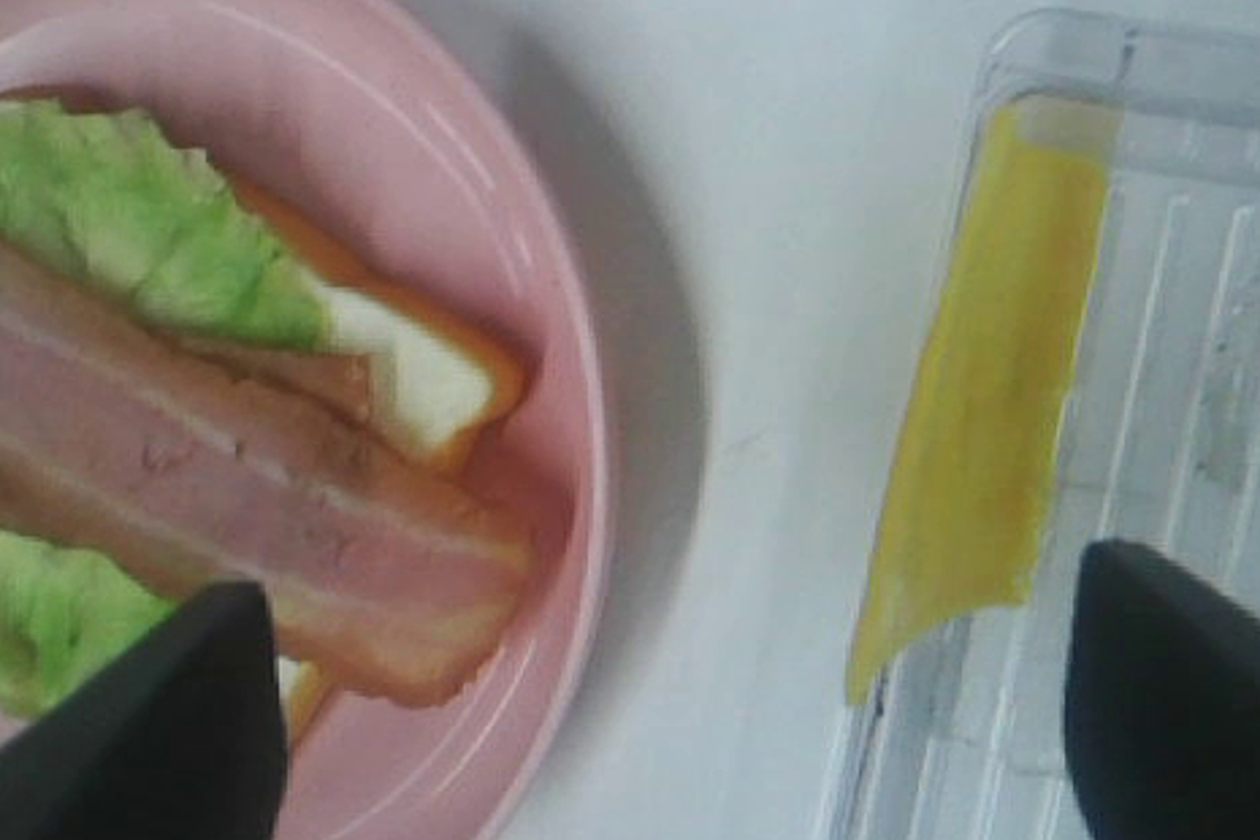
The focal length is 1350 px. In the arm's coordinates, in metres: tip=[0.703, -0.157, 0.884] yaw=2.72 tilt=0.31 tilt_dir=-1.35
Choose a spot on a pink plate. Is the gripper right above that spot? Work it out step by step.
Pink plate: at (272, 60)
Going straight down, the gripper lands at: (772, 382)
Offset right in the picture ≈ -0.103 m
Offset up in the picture ≈ 0.062 m
Picture right, in the arm's axes = (cos(yaw), sin(yaw)) = (cos(2.72), sin(2.72)) = (-0.912, 0.409)
Picture up, in the arm's axes = (-sin(yaw), cos(yaw)) = (-0.409, -0.912)
Move = offset right × picture right + offset up × picture up = -0.103 × (-0.912, 0.409) + 0.062 × (-0.409, -0.912) = (0.069, -0.099) m
Goal = tip + move = (0.703, -0.157) + (0.069, -0.099) = (0.772, -0.256) m
Length of the move = √(0.069² + (-0.099)²) = 0.121 m
Lined up (within 0.02 m)? 0.121 ≥ 0.02, so no
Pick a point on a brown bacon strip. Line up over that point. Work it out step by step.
Brown bacon strip: at (66, 426)
Going straight down, the gripper lands at: (772, 382)
Offset right in the picture ≈ -0.130 m
Offset up in the picture ≈ -0.008 m
Picture right, in the arm's axes = (cos(yaw), sin(yaw)) = (cos(2.72), sin(2.72)) = (-0.912, 0.409)
Picture up, in the arm's axes = (-sin(yaw), cos(yaw)) = (-0.409, -0.912)
Move = offset right × picture right + offset up × picture up = -0.130 × (-0.912, 0.409) + (-0.008) × (-0.409, -0.912) = (0.122, -0.046) m
Goal = tip + move = (0.703, -0.157) + (0.122, -0.046) = (0.825, -0.203) m
Length of the move = √(0.122² + (-0.046)²) = 0.130 m
Lined up before moving (within 0.02 m)? 0.130 ≥ 0.02, so no
